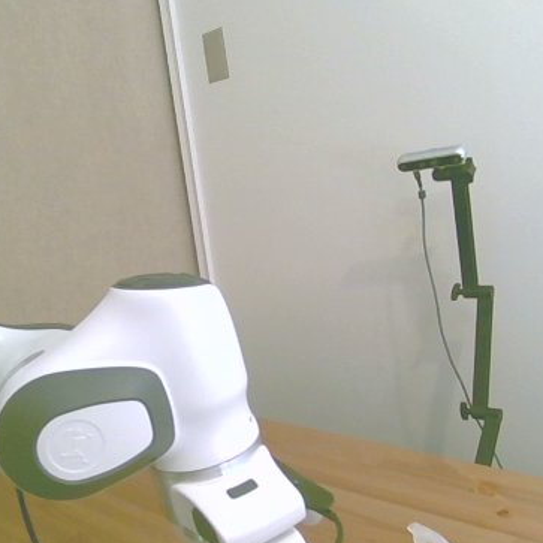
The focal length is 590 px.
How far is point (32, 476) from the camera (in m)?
0.36
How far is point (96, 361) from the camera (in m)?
0.37
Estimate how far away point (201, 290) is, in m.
0.39
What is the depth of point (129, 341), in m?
0.38
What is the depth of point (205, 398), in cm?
39.5
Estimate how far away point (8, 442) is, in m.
0.35
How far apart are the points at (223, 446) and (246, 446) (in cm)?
1.9
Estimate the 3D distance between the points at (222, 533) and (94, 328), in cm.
15.5
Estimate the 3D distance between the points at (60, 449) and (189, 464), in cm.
9.2
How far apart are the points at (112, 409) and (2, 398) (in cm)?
7.9
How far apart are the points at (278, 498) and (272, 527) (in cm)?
2.0
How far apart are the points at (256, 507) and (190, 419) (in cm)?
7.3
